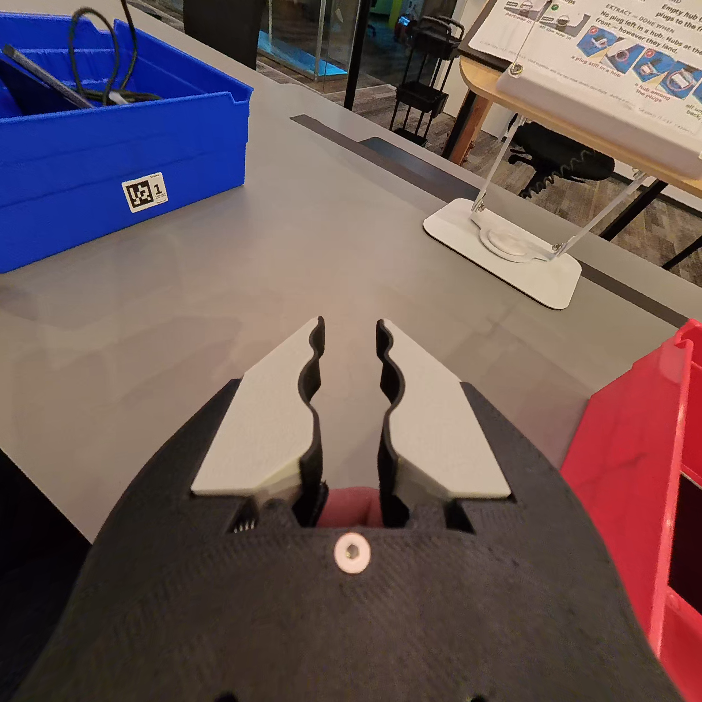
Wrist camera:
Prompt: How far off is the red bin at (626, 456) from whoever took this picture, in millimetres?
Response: 178 mm

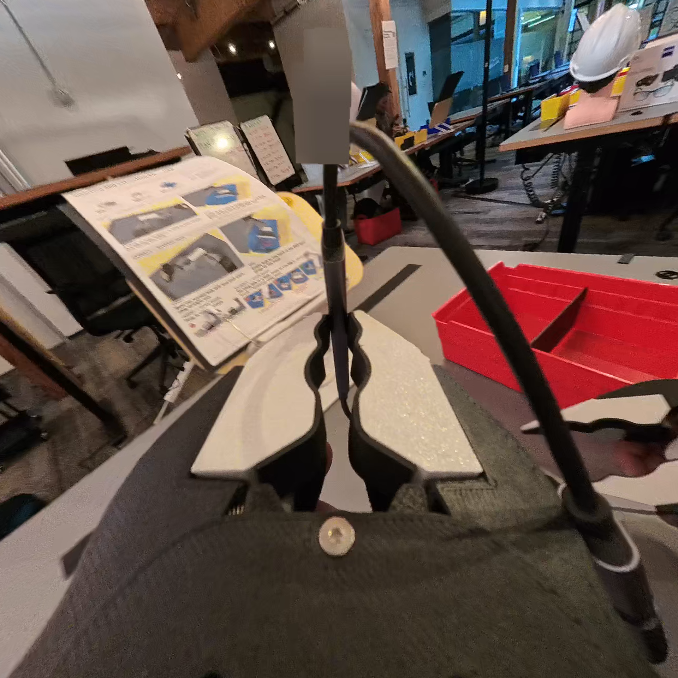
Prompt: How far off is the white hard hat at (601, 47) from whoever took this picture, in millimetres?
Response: 1135 mm

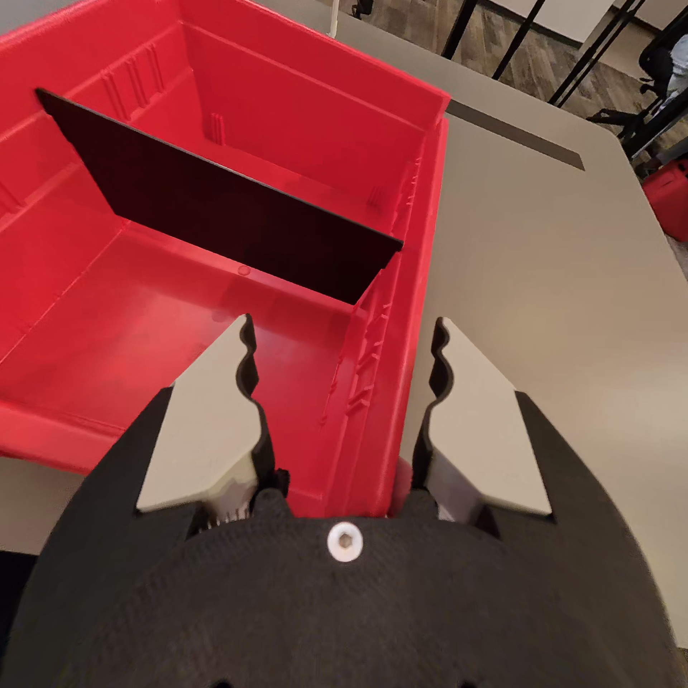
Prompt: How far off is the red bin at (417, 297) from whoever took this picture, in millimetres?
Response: 128 mm

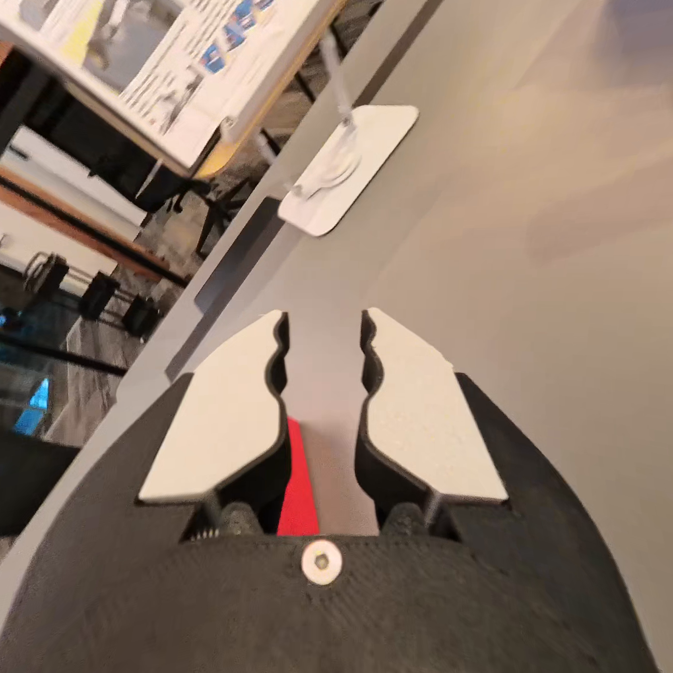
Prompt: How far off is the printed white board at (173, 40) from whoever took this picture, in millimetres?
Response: 357 mm

